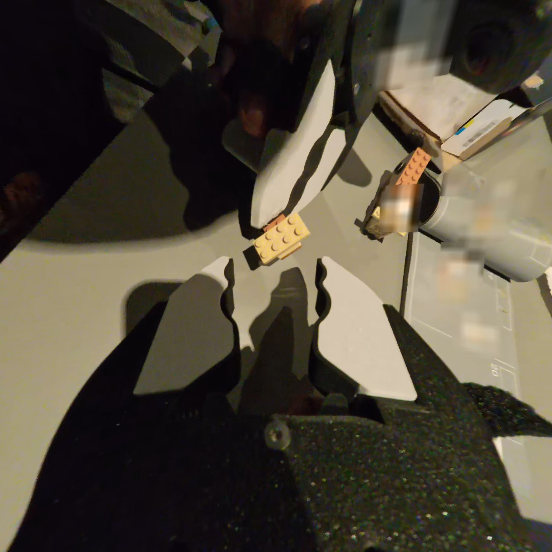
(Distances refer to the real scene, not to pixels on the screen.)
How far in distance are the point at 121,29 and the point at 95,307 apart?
36.8cm

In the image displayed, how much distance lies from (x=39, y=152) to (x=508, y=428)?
1.159 ft

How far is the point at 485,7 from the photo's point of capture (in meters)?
0.104

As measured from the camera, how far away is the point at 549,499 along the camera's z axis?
17.6 centimetres

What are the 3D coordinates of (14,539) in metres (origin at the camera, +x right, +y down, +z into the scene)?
(-0.045, 0.045, 0.040)

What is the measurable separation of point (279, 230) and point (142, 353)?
90 mm

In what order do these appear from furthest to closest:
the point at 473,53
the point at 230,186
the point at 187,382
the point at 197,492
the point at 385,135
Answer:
1. the point at 385,135
2. the point at 230,186
3. the point at 473,53
4. the point at 187,382
5. the point at 197,492

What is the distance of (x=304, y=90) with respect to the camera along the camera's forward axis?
111 mm

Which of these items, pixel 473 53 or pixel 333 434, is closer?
pixel 333 434

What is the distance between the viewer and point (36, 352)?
0.114m

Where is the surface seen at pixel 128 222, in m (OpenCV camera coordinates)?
(-0.095, -0.034, 0.149)

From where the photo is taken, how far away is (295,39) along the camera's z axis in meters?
0.120

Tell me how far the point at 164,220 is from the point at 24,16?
13.2 centimetres

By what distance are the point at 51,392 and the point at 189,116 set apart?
8.22 inches

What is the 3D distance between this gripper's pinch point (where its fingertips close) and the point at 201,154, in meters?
0.112

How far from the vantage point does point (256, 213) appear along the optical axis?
140mm

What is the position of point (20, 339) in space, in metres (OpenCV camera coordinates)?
(-0.126, 0.031, 0.114)

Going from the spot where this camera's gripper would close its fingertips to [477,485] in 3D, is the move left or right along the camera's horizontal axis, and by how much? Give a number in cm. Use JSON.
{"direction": "right", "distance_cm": 4.0}

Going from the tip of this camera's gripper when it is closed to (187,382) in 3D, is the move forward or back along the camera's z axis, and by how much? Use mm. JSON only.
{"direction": "back", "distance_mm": 81}

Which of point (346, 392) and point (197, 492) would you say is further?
point (346, 392)

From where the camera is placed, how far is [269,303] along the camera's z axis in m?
0.160

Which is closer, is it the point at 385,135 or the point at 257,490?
the point at 257,490

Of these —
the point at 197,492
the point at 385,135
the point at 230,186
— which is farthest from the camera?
the point at 385,135

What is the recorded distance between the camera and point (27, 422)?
0.105 meters

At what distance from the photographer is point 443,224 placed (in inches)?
8.25

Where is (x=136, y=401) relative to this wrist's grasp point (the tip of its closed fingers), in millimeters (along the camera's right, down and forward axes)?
(-36, 42, -85)

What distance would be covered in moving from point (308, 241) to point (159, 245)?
0.109 meters
